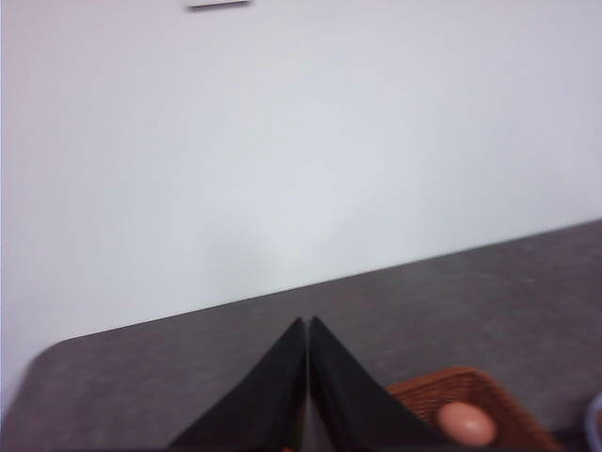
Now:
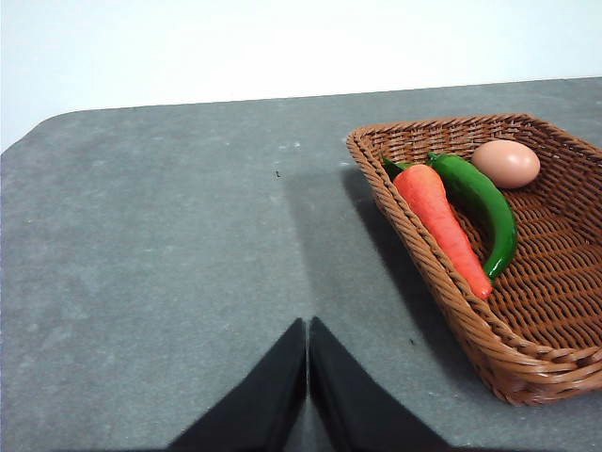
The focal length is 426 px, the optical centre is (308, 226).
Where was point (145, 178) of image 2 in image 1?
out of view
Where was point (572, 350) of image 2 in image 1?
out of view
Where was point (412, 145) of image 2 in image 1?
hidden
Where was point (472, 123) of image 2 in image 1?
[430, 381]
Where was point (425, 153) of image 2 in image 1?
hidden
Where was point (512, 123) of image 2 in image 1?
[462, 375]
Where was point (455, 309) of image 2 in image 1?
out of view
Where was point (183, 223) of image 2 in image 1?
out of view
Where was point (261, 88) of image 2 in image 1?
[234, 292]
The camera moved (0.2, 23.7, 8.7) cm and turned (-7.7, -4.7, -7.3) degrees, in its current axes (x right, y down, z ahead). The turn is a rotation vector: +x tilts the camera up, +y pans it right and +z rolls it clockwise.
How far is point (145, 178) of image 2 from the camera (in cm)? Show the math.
In image 1: out of view, so can't triangulate
Depth by eye ~ 48.8 cm
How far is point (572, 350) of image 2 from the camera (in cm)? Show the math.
In image 1: out of view, so can't triangulate
Depth by eye ~ 18.3 cm
